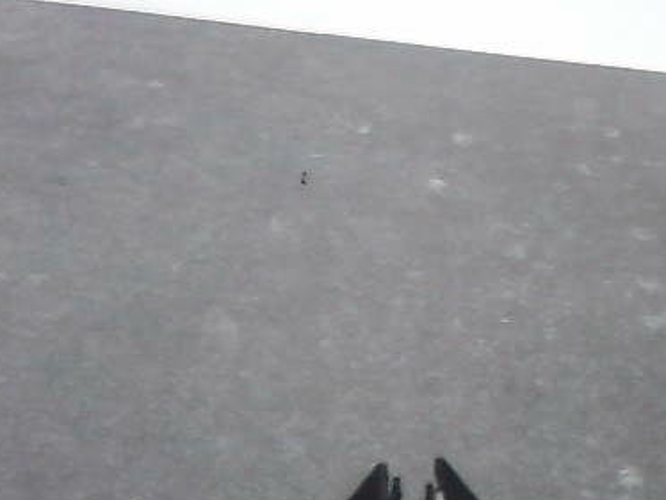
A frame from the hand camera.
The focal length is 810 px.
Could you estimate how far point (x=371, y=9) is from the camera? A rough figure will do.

Roughly 71cm from the viewpoint.

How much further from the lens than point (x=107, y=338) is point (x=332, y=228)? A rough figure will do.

Roughly 9cm.

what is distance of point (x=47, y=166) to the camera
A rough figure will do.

Roughly 46cm.

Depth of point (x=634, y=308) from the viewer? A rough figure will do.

Estimated at 37cm.

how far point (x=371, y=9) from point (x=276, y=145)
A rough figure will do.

About 25cm.

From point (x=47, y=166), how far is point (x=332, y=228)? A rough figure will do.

Around 16cm.

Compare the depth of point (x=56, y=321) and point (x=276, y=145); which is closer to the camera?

Should be point (x=56, y=321).

